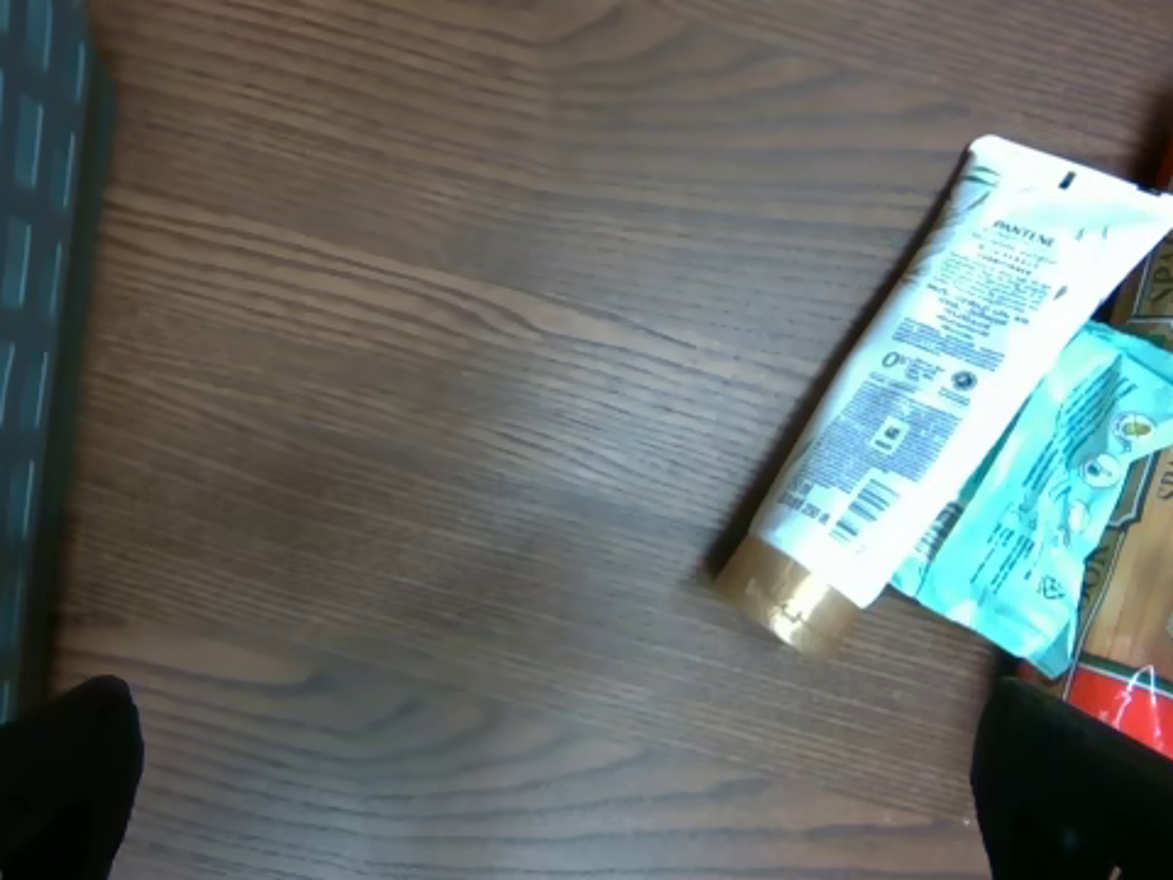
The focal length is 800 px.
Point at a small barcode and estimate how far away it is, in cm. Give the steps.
Pixel: (873, 497)
Edges: (833, 538), (885, 486)
Size in pixels = √((885 − 833)² + (538 − 486)²) = 74 px
Physical size ≈ 2.6 cm
Depth = focal length × physical size ÷ size in pixels = 800 × 2.6 ÷ 74 = 28.1 cm
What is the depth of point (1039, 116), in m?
0.32
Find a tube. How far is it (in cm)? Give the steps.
Pixel: (1047, 231)
Edges: (737, 602), (1087, 168)
Size in pixels = √((1087 − 737)² + (602 − 168)²) = 558 px
Physical size ≈ 20.8 cm
Depth = focal length × physical size ÷ size in pixels = 800 × 20.8 ÷ 558 = 29.8 cm
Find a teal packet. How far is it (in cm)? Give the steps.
Pixel: (1122, 399)
Edges: (974, 629), (1163, 350)
Size in pixels = √((1163 − 974)² + (629 − 350)²) = 337 px
Physical size ≈ 11.8 cm
Depth = focal length × physical size ÷ size in pixels = 800 × 11.8 ÷ 337 = 28.0 cm
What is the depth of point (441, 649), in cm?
31.0
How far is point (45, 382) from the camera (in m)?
0.27
